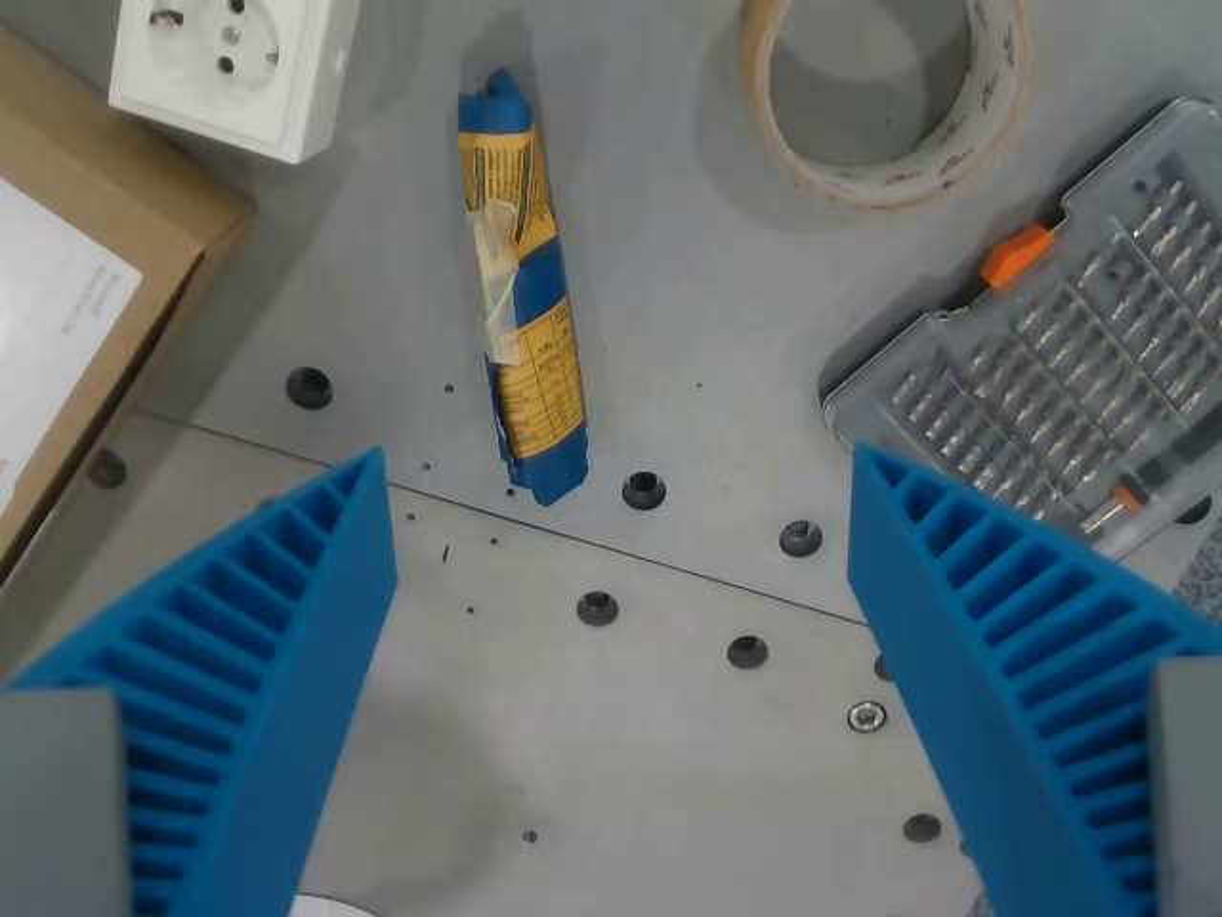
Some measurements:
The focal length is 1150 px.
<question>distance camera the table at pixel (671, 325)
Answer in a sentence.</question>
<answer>From the viewpoint of this photo, the table is 0.446 m away.</answer>
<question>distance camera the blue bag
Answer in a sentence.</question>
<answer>From the viewpoint of this photo, the blue bag is 0.406 m away.</answer>
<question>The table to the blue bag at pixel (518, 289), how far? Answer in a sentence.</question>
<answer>Measured in 3D, the distance from the table to the blue bag is 0.069 m.</answer>
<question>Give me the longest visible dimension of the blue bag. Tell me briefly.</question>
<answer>Lengthwise, the blue bag comes in at around 0.155 m.</answer>
